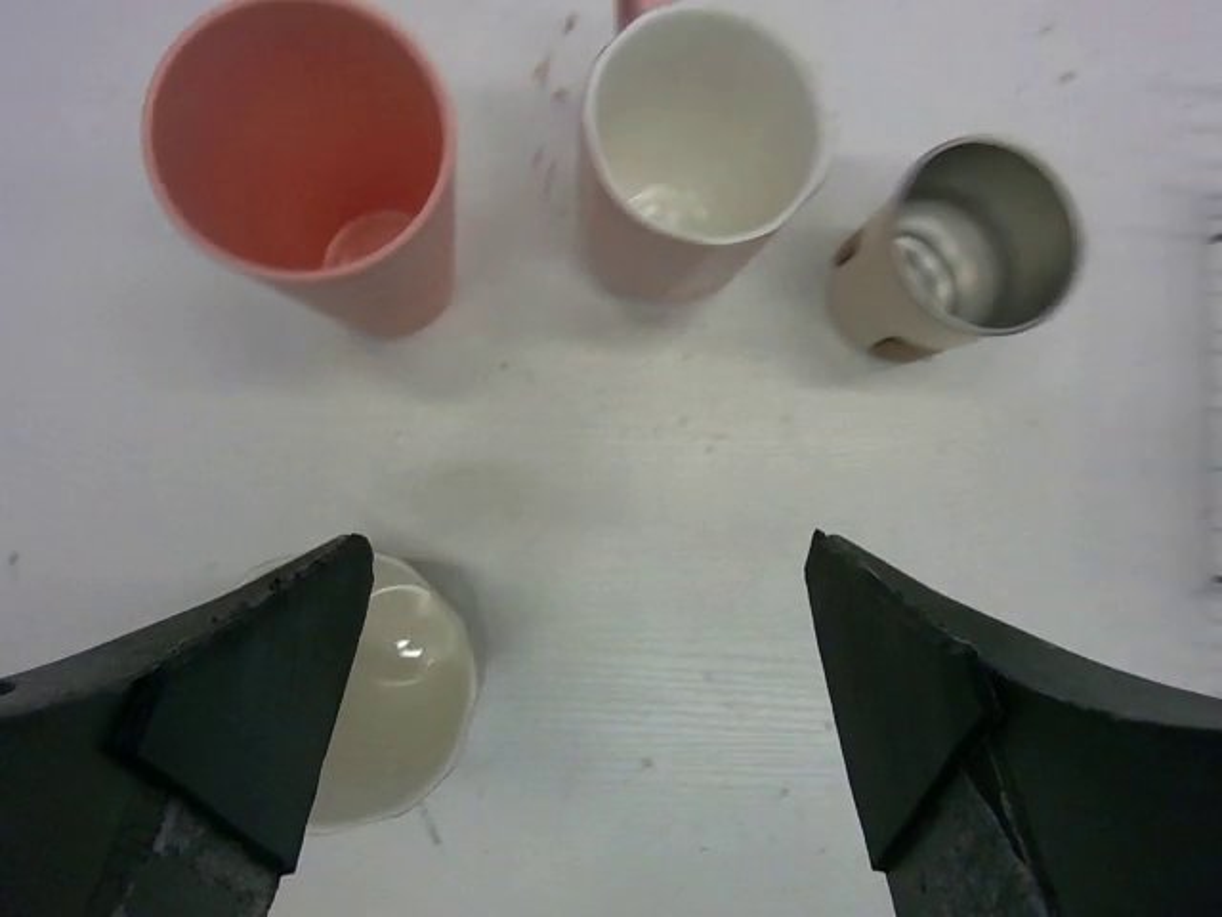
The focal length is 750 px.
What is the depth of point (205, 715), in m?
0.091
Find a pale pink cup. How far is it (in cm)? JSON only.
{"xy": [298, 119], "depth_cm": 24.8}
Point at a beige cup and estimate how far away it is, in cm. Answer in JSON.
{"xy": [969, 256], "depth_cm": 33.2}
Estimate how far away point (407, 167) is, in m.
0.295
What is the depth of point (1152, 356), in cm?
37.4
